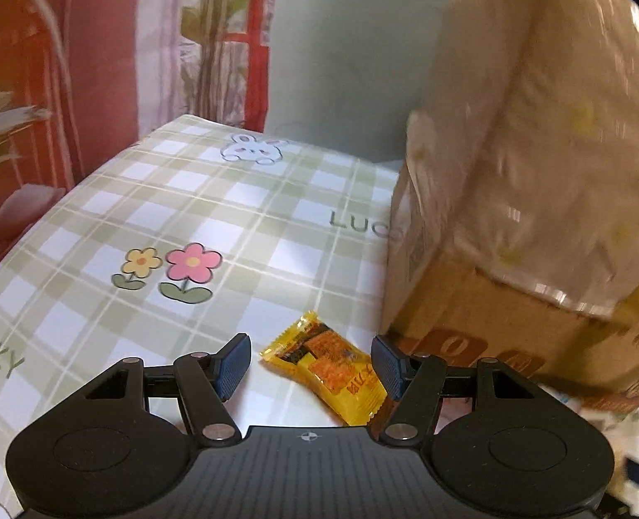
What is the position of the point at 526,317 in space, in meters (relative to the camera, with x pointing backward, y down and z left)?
(-0.119, 0.026, -0.096)

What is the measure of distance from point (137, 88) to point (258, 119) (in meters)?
0.363

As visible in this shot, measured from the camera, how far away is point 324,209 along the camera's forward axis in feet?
0.913

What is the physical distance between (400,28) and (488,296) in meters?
1.303

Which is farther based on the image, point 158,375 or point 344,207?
point 344,207

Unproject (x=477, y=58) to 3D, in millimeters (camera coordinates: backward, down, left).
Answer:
(-93, -81, -64)

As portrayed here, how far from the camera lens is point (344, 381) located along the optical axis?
0.154 metres

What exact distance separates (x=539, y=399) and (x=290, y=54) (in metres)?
1.089

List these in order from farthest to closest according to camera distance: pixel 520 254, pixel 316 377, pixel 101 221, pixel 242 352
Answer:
pixel 101 221 → pixel 316 377 → pixel 242 352 → pixel 520 254

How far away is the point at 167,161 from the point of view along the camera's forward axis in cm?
30.0

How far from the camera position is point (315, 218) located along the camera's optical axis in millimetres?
267

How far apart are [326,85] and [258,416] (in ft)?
3.770

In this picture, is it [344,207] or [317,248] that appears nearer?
[317,248]

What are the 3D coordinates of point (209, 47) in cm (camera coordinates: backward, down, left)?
(-40.6, -35.5, 18.0)

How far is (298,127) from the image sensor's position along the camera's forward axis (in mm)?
1107

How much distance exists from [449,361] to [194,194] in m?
0.245

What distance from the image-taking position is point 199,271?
8.05 inches

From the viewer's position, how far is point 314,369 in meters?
0.156

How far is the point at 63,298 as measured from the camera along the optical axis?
6.40 inches

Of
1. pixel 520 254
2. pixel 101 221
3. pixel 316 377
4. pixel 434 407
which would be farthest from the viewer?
pixel 101 221

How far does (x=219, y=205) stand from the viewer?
25.9 cm

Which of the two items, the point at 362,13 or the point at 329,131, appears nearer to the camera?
the point at 362,13

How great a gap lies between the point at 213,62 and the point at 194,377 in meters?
0.538
